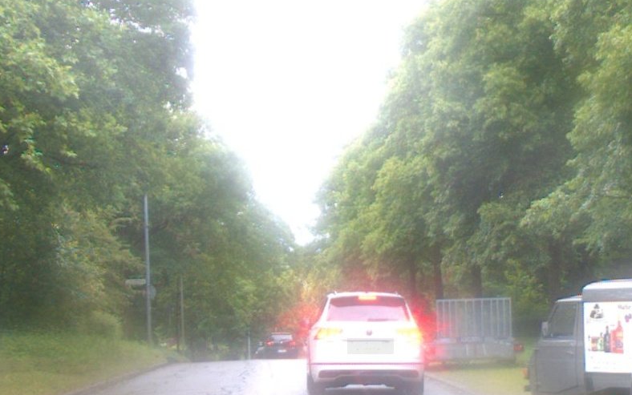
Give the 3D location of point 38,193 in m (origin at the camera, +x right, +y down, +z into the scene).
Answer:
(-7.33, -0.07, 35.36)

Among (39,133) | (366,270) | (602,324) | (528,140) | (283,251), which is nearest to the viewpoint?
(602,324)

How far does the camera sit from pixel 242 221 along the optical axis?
6858 centimetres

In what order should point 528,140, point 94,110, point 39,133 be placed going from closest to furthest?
point 39,133, point 94,110, point 528,140

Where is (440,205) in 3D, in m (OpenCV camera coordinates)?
(4.62, 0.28, 47.82)

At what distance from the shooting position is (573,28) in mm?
27735

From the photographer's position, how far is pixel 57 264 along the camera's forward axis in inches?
1467

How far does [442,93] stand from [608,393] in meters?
27.8

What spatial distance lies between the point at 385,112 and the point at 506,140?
34.9 feet

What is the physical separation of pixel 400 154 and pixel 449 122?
10.8 metres

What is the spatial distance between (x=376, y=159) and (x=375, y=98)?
16.7 ft

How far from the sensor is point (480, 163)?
4187 cm

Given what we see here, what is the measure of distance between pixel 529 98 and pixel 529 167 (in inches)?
84.0

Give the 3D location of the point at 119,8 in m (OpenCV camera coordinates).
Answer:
(-5.03, -4.64, 34.58)

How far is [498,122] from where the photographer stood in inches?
1597

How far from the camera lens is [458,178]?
1654 inches

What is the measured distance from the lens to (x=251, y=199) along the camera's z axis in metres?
67.4

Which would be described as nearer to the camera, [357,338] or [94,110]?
[357,338]

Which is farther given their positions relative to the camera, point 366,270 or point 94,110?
point 366,270

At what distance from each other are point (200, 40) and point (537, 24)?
14.2 m

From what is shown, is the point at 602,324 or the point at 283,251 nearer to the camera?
the point at 602,324

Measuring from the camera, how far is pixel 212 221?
70171 mm

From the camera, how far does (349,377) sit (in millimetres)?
19240
